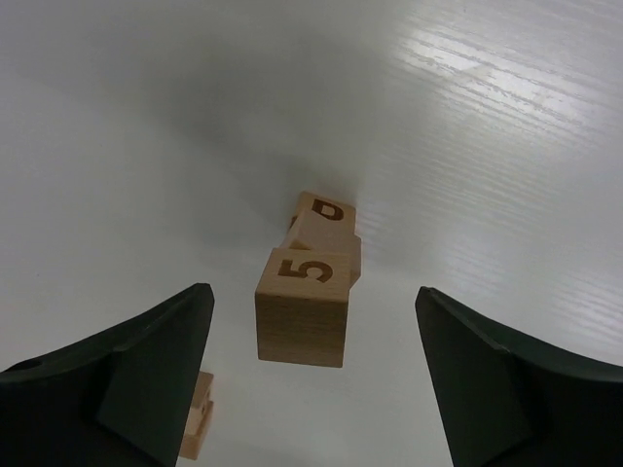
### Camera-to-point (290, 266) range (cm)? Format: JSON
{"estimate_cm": 13}

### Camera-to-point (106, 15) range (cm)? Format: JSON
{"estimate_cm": 17}

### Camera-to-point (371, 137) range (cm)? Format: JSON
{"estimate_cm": 18}

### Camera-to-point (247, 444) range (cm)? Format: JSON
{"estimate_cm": 31}

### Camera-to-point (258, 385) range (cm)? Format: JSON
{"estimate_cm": 27}

